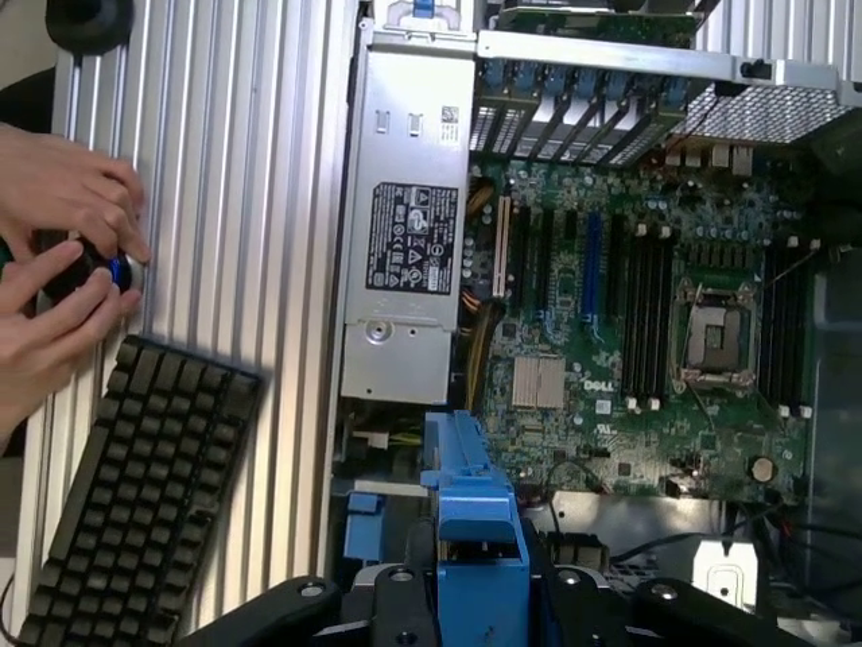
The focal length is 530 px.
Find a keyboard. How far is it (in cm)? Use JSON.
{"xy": [134, 498], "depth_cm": 43.6}
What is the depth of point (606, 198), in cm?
47.0
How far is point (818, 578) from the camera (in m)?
0.44
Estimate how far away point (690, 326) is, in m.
0.47
